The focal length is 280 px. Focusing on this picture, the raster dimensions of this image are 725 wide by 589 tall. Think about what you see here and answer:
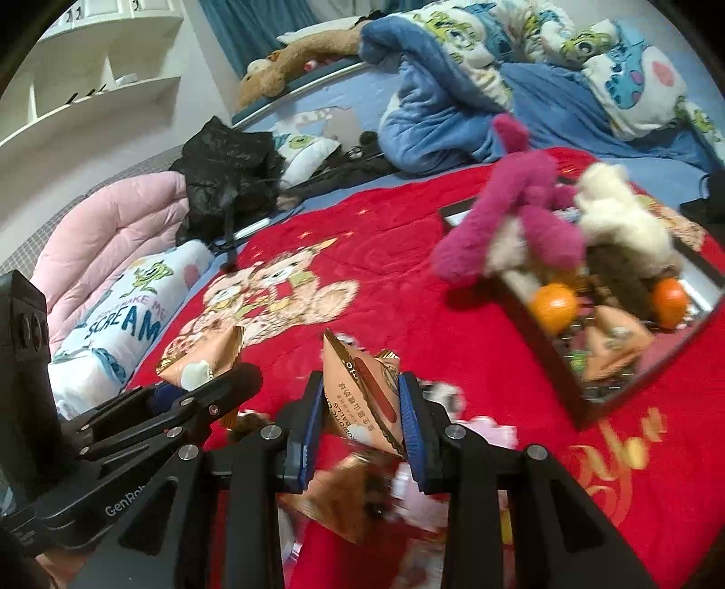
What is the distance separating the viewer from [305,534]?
13.0 cm

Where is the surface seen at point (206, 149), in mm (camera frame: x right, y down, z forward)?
(-650, -664, 907)

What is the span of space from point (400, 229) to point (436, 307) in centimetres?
21.5

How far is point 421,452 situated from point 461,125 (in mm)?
802

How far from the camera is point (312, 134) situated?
3.699ft

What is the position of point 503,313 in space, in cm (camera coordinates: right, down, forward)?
(12.6, 0.5, 22.4)

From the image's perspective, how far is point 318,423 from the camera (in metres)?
0.089

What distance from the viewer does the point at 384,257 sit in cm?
38.2

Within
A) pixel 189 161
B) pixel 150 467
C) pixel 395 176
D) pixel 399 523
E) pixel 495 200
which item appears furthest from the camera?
pixel 189 161

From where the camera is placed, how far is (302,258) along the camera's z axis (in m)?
0.479

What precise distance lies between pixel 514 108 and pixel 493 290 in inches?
26.56

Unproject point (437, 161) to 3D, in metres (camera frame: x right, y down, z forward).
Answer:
(0.202, -0.386, 0.647)

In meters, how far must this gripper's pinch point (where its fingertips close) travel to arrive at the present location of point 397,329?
0.135

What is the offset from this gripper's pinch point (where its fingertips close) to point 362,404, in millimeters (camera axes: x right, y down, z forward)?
(-1, -2, -34)

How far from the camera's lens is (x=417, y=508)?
119 mm

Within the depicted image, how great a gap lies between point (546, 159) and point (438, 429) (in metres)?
0.244

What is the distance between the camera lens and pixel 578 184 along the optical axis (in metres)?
0.175

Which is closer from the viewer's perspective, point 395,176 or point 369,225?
point 369,225

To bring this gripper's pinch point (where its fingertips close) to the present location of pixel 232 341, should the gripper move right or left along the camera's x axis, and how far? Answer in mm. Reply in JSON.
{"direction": "left", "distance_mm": 69}

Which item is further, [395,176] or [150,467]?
[395,176]

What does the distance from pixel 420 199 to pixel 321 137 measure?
33.80 inches

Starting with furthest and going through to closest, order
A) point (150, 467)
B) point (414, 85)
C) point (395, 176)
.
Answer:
1. point (395, 176)
2. point (414, 85)
3. point (150, 467)

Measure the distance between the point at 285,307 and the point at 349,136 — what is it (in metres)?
1.071

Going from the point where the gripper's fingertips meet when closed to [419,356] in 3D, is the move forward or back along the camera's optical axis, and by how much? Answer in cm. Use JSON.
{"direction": "forward", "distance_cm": 9.4}

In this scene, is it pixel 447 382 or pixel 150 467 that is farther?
pixel 447 382

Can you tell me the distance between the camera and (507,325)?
0.212 meters

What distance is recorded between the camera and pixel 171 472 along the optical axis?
5.2cm
